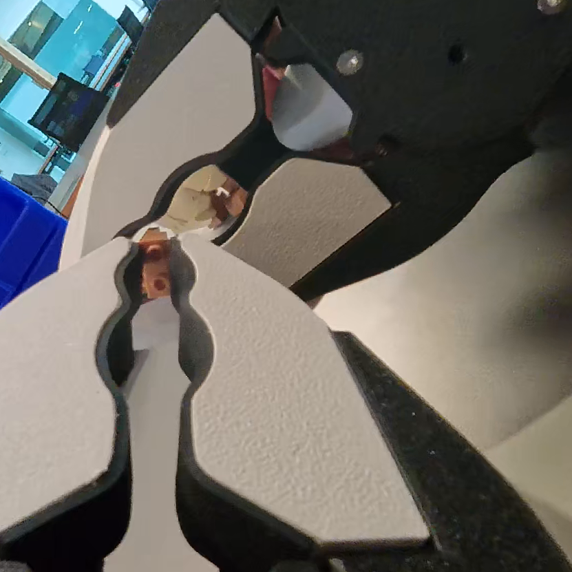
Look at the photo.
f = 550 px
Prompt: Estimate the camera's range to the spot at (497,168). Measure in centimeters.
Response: 14.6 centimeters

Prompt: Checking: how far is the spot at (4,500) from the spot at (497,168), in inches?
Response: 5.1 inches

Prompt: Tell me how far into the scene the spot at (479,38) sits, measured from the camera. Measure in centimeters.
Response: 13.7 centimeters

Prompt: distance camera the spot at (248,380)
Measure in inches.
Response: 3.4 inches

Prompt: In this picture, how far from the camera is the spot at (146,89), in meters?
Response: 0.141 meters

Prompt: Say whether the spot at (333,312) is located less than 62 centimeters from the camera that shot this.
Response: yes

